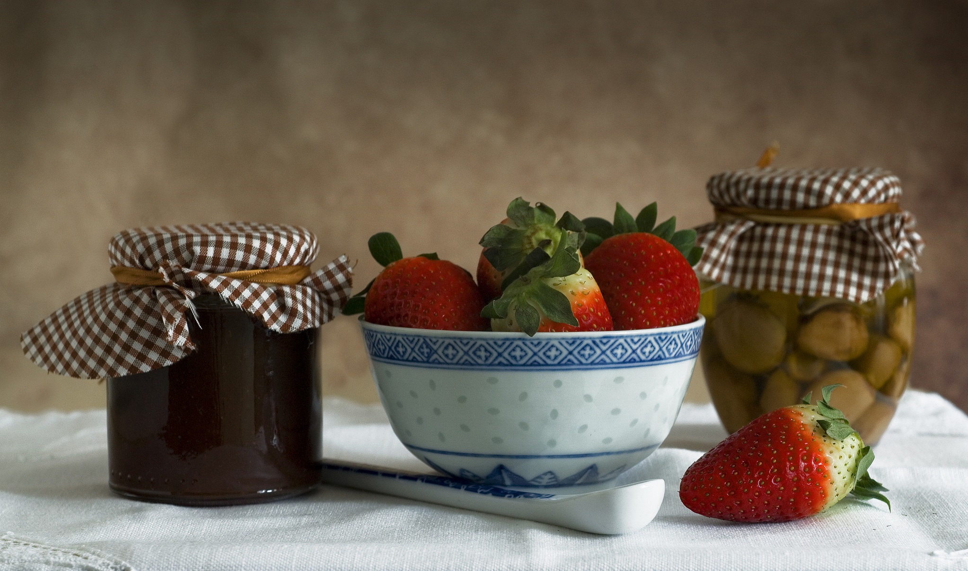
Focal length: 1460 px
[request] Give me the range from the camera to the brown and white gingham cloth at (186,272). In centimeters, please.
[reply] Estimated at 46.1 centimeters.
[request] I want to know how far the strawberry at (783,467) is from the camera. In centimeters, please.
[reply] The strawberry at (783,467) sits about 44.7 centimeters away.
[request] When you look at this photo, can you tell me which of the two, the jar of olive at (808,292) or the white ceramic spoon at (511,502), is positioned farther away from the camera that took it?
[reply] I think the jar of olive.
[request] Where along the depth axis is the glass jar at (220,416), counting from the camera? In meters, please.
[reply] Looks like 0.471 meters.
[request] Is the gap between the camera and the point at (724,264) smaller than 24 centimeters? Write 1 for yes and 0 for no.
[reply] 0
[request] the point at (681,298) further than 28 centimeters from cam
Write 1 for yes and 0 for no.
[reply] 1
